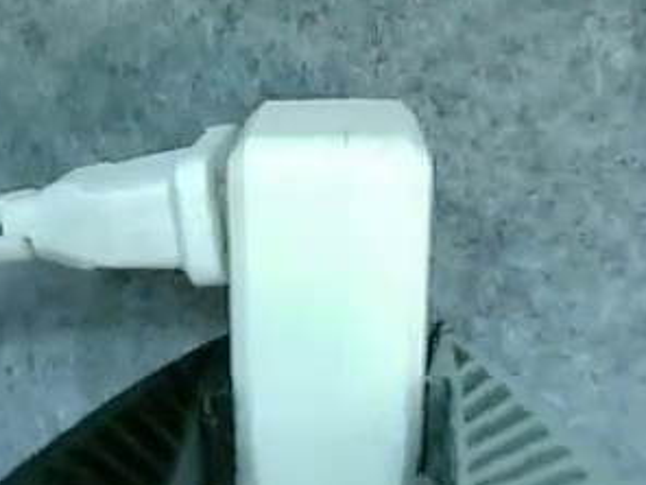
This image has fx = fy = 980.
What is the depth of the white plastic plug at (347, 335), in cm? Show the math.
True size ≈ 2.2 cm
Edge pixels: (232, 335), (426, 335)
Size in the image = 426 - 232 = 194 px
Distance = focal length * true size / size in the image = 980 * 2.2 / 194 = 11.1 cm
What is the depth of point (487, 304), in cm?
13.4
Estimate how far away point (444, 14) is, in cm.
13.2
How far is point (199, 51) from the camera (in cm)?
14.0
